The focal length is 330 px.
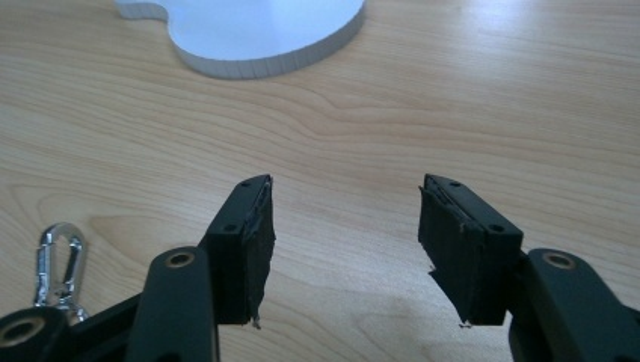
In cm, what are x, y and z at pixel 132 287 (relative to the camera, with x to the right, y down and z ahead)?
(-9.1, 5.2, 15.8)

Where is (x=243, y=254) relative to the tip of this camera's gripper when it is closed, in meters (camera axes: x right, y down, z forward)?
(-0.025, 0.009, -0.041)

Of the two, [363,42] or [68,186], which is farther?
[363,42]

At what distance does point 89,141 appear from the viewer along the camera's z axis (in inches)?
8.78

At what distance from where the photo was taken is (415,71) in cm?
22.4

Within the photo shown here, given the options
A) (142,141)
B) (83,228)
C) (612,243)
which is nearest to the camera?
(612,243)

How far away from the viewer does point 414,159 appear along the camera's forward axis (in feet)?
0.60

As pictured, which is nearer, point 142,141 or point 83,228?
point 83,228

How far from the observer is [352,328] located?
136mm

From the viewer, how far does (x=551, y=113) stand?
18.9 cm

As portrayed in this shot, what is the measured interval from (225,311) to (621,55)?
277mm

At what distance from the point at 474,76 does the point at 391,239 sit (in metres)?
0.13

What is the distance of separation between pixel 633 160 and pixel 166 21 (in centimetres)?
36.2

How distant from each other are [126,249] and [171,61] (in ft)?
0.55

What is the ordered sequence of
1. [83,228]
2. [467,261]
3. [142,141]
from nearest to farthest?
[467,261]
[83,228]
[142,141]

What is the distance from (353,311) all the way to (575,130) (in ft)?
0.52

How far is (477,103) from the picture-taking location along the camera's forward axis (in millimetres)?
201

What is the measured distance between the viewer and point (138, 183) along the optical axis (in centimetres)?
19.6

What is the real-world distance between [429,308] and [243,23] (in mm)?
245

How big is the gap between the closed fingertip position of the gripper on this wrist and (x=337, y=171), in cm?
7.2

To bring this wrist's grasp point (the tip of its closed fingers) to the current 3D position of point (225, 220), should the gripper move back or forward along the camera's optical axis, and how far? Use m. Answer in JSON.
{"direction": "back", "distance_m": 0.037}

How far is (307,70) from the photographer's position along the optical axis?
0.785ft

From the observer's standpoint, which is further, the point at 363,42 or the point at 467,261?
the point at 363,42

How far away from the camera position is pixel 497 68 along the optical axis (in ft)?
0.71

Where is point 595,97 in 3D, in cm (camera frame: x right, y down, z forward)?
(16.3, -4.9, 19.2)

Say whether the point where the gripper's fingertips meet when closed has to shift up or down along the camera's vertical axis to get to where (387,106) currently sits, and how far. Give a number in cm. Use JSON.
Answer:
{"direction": "up", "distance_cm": 5.4}

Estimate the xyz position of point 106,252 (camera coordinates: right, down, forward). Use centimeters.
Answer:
(-11.2, 3.8, 17.1)
